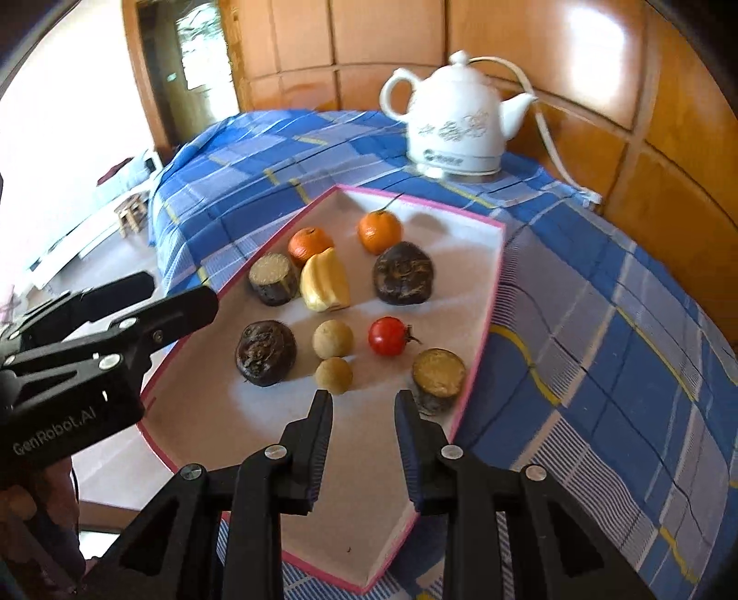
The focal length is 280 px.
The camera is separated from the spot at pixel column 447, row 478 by 2.7 inches.
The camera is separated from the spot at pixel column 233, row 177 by 16.7 inches.
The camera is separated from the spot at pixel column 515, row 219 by 10.8 inches.
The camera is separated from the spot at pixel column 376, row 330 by 7.1 inches.
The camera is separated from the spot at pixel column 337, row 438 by 6.3 inches.
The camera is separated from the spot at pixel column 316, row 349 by 7.1 inches.
